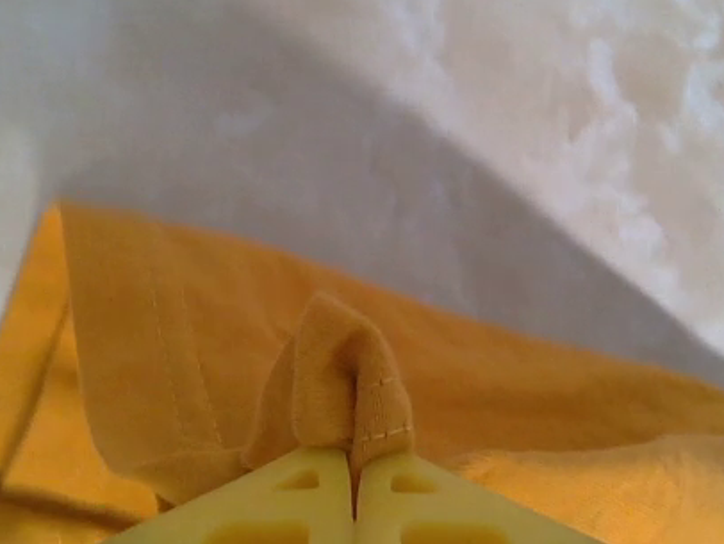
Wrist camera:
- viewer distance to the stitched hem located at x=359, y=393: 4 inches.
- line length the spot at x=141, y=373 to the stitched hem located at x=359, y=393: 4 inches.
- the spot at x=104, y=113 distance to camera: 7 inches.
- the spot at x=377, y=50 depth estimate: 8 inches.
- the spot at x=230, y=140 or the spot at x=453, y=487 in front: The spot at x=453, y=487.
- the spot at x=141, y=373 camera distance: 7 inches.
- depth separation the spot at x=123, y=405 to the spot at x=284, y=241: 1 inch.
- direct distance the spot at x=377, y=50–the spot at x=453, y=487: 6 inches.
